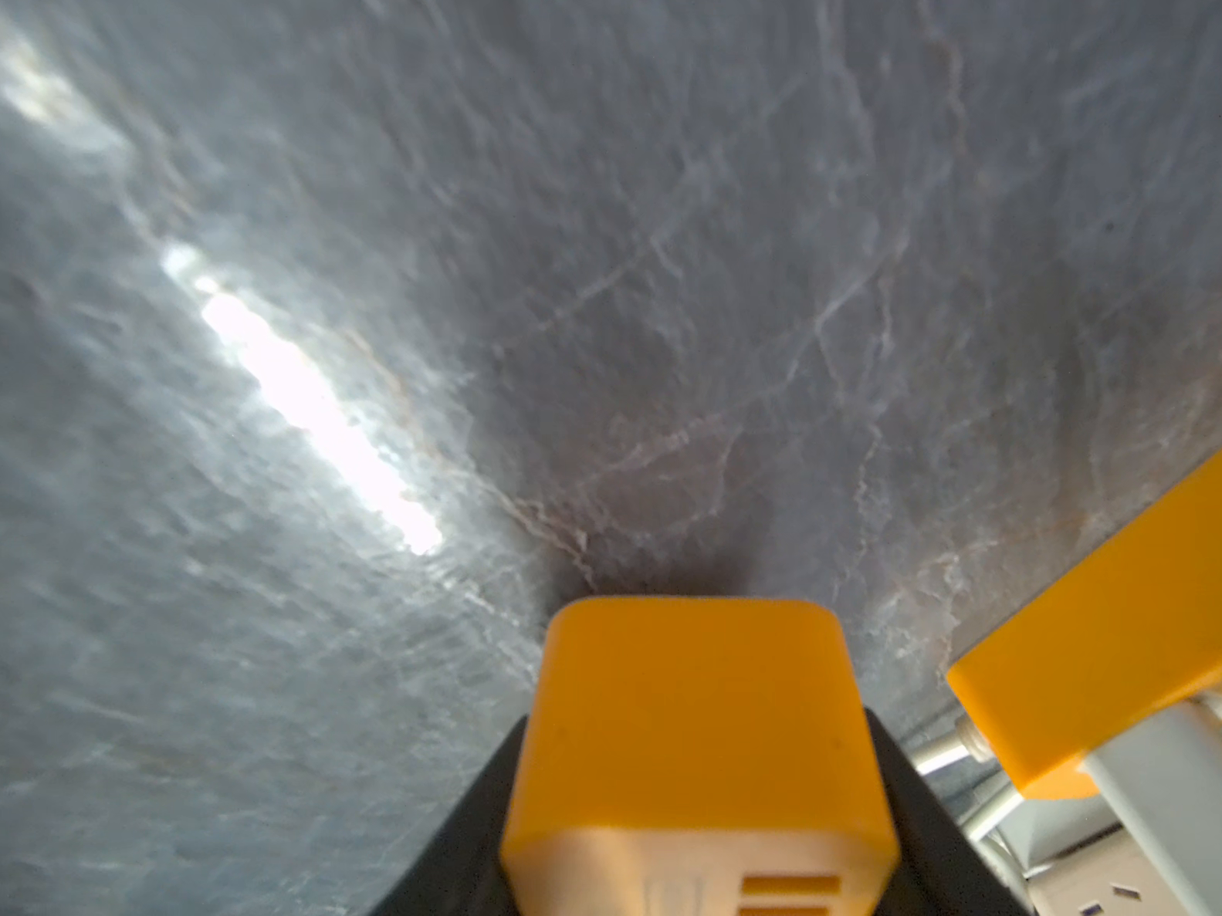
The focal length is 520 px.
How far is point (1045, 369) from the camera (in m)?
0.086
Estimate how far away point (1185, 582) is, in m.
0.112
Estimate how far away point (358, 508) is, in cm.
7.0
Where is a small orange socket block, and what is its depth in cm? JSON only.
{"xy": [699, 798], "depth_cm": 6.2}
